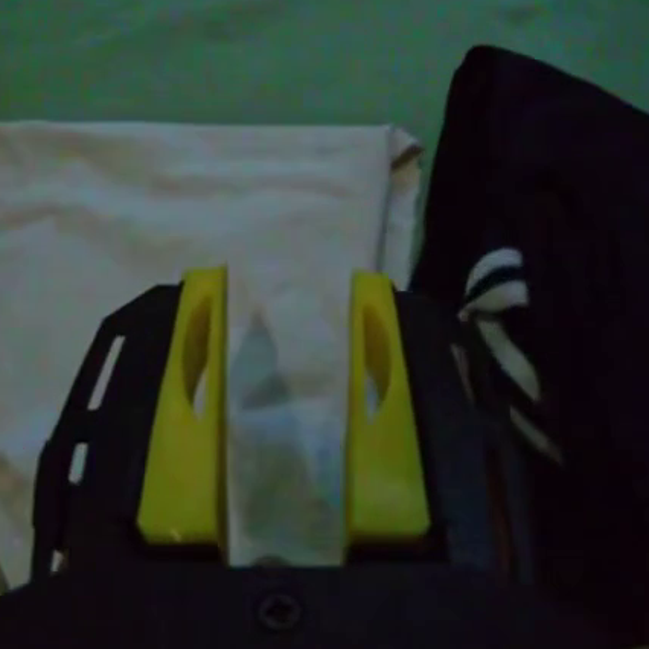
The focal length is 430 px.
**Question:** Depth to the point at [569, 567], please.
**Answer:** 20 cm

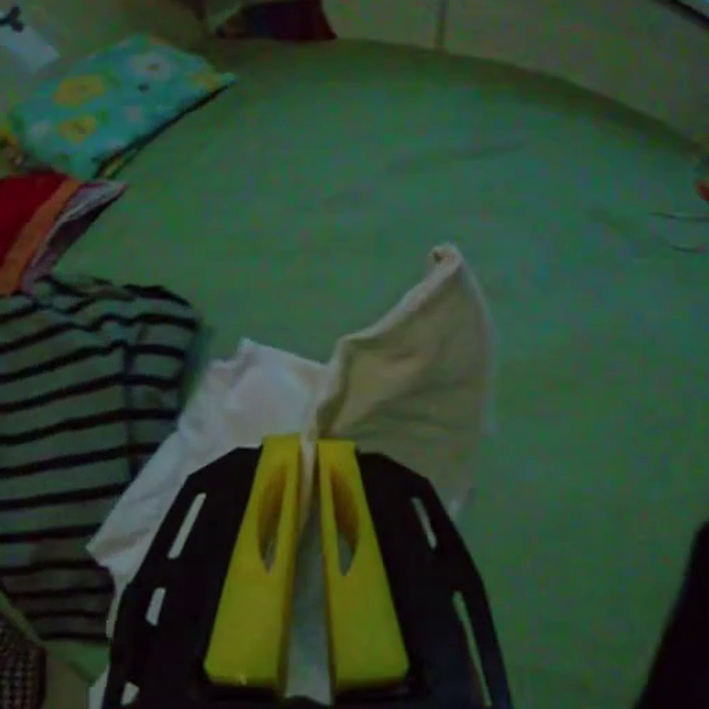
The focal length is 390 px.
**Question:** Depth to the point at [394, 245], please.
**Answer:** 53 cm

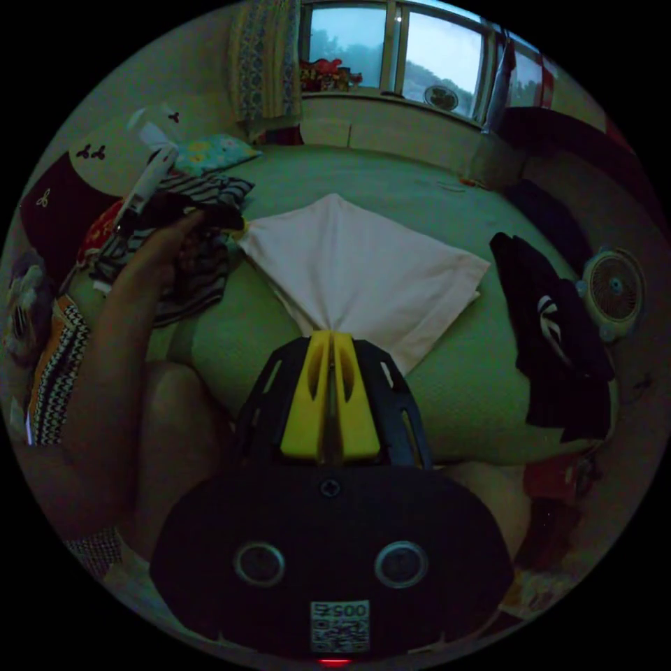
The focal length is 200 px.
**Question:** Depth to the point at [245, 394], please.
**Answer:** 22 cm

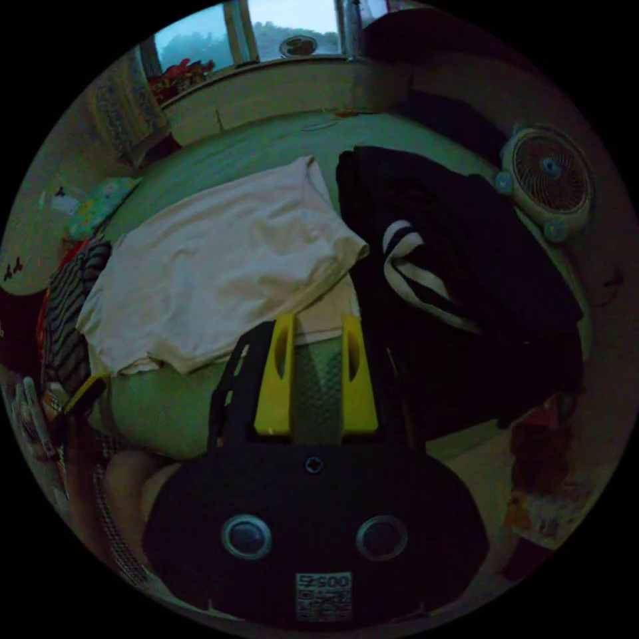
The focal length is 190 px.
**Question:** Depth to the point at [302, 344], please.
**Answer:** 17 cm

